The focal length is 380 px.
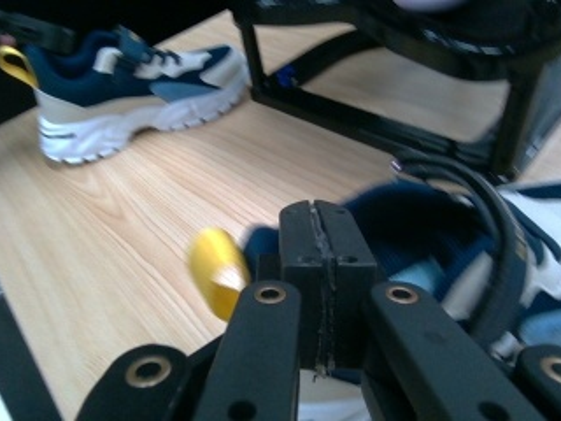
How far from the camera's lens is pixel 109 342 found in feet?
0.78

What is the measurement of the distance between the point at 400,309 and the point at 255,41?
35.4 centimetres

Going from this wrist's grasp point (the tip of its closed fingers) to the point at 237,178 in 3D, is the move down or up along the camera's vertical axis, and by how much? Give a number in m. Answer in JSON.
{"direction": "up", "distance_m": 0.034}

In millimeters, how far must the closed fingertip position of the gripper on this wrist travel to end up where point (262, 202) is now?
188

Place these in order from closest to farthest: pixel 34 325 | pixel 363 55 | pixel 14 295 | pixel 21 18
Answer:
pixel 34 325 < pixel 14 295 < pixel 21 18 < pixel 363 55

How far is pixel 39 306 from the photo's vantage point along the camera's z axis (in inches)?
10.50

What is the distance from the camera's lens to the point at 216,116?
39.9 centimetres

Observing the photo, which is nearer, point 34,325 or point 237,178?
point 34,325

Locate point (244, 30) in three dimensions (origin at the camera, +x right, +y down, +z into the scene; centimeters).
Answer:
(-3.4, -16.9, 35.6)

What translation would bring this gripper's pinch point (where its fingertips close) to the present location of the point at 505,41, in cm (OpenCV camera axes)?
(10.9, -9.5, 8.5)

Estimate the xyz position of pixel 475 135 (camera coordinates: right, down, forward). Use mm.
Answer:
(159, -61, 309)

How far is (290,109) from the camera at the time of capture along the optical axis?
1.222 feet

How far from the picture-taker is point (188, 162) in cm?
35.2

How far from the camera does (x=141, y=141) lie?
39.2cm

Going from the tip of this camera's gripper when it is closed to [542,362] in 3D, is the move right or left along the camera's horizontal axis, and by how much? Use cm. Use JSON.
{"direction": "right", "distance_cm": 3.0}

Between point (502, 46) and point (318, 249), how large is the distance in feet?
0.60

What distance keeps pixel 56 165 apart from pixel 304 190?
0.27m

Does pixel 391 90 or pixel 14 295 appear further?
pixel 391 90

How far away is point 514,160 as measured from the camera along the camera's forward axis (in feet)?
0.82

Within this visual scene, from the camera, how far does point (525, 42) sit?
19.4 cm

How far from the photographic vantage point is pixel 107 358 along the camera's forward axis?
0.751 ft

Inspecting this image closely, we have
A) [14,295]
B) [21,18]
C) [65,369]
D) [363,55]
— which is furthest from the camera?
[363,55]

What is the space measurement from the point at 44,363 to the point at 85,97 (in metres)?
0.23

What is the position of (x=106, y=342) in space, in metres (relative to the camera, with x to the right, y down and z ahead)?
(-0.109, 0.083, 0.237)

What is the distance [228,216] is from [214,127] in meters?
0.13

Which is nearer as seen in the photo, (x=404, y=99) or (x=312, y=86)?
(x=404, y=99)

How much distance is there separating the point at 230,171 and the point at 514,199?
0.22 metres
